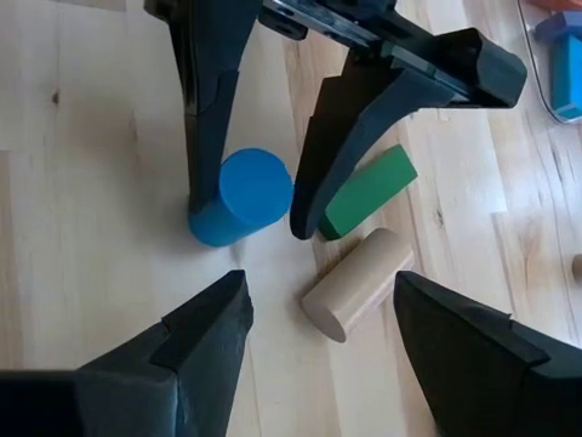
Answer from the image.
The tan cylinder located at <351, 291> — depth, in millimeters? Format: JSON
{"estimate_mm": 196}
Looking at the tan cylinder located at <351, 291>, how wide is it, in millimeters? Format: JSON
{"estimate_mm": 28}
Check the length of the tan cylinder located at <351, 291>. (in millimeters) Format: JSON
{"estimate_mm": 64}
Find the distance between the blue cylinder located at <251, 204> and the camera. (in millimeters) Format: JSON
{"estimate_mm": 144}
If I'm looking through this camera, how far away is the green bar located at <383, 177>, in millimeters? Format: JSON
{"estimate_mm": 234}
I want to know how far the blue cylinder located at <251, 204> is from the green bar located at <383, 177>. (in millimeters) Format: JSON
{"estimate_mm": 114}
